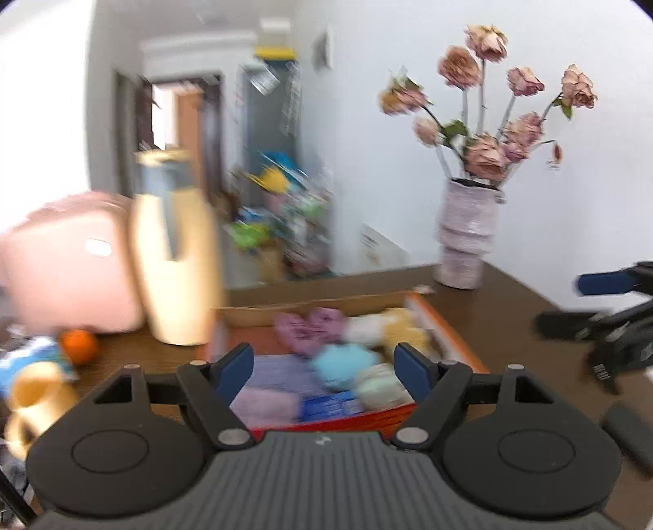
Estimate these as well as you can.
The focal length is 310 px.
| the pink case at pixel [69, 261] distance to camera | 37 centimeters |
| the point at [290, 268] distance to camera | 233 centimeters |
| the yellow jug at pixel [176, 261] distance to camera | 40 centimeters |
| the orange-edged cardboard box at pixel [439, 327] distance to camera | 42 centimeters |
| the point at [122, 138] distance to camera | 275 centimeters |
